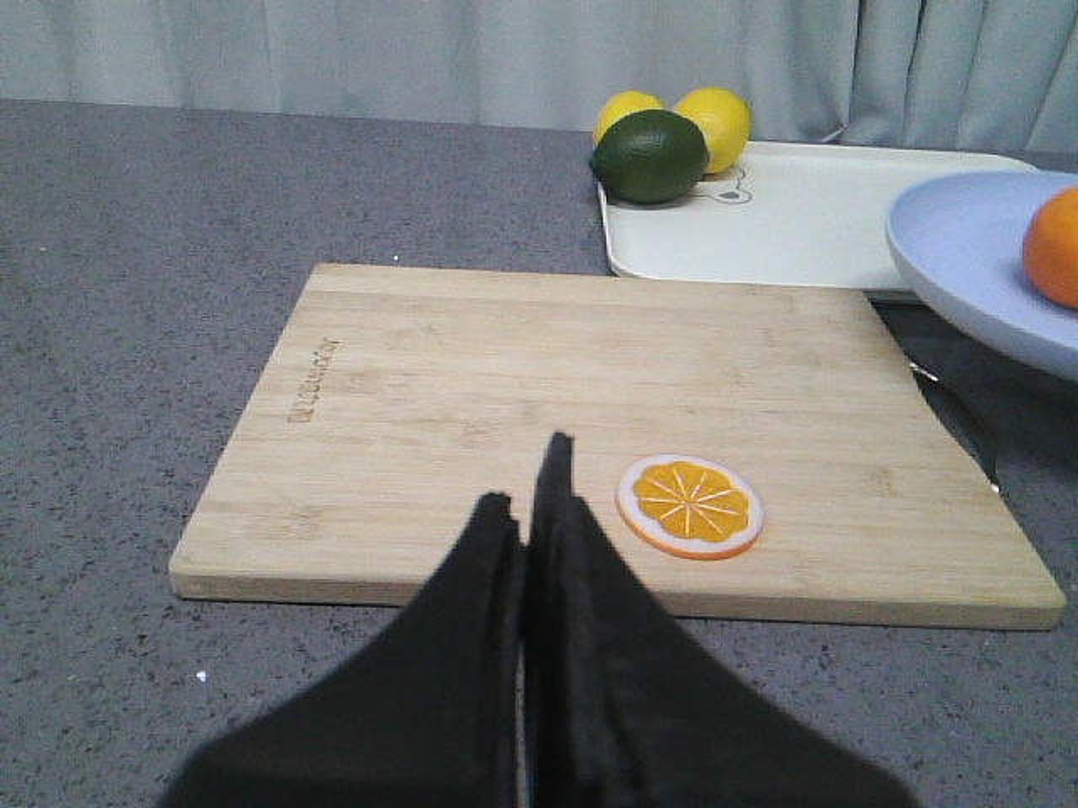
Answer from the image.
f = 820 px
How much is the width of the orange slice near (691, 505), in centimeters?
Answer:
5.8
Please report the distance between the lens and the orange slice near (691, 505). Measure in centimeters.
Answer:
33.1
